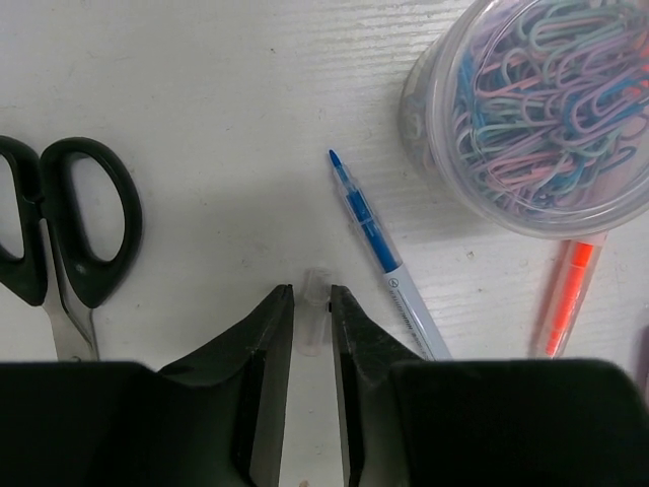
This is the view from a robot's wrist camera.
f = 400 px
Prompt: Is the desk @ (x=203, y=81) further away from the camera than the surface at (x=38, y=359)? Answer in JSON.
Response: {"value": false}

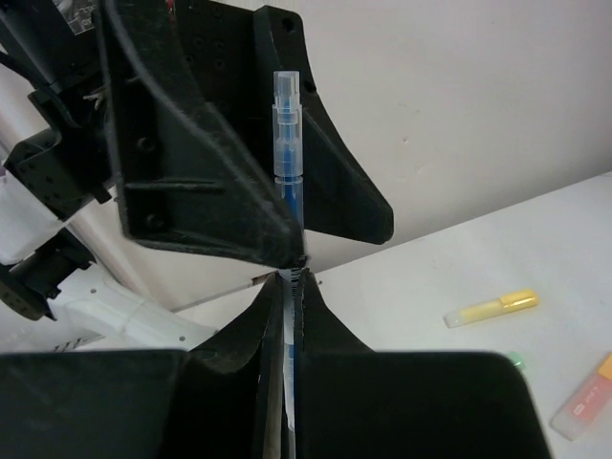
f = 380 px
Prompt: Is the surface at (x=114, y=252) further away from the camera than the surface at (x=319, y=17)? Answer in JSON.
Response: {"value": true}

